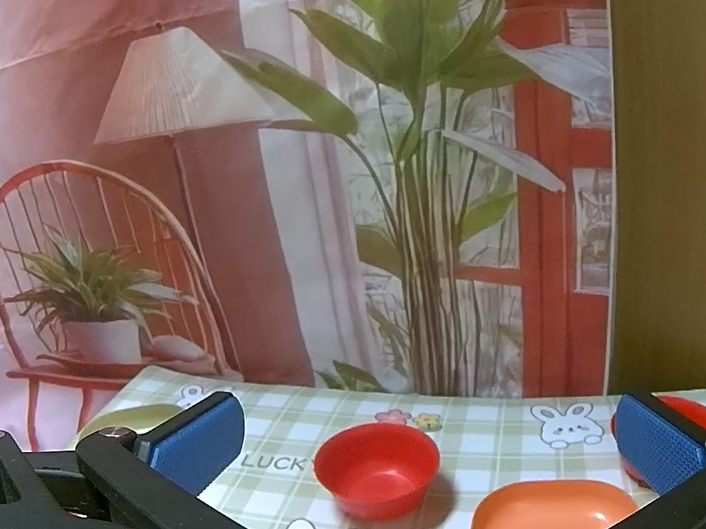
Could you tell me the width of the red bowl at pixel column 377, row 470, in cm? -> 11.6cm
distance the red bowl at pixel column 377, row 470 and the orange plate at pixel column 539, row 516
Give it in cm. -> 17.4cm
